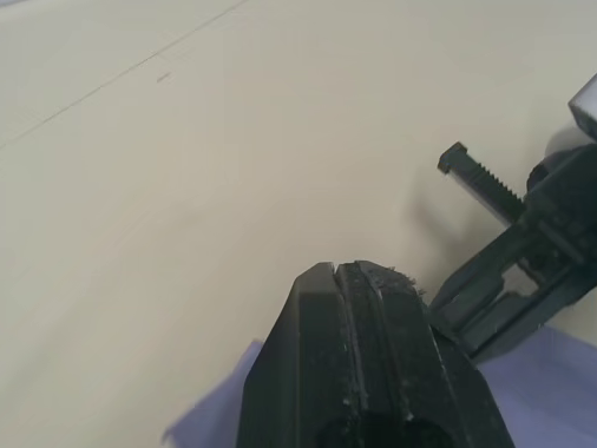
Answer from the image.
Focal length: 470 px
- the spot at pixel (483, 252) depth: 142 millimetres
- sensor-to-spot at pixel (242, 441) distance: 61 millimetres
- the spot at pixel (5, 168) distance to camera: 250 millimetres
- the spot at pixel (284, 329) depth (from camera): 70 millimetres
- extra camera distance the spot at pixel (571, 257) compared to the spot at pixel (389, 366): 64 millimetres
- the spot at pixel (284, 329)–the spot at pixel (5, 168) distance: 242 millimetres
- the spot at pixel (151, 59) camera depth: 336 millimetres
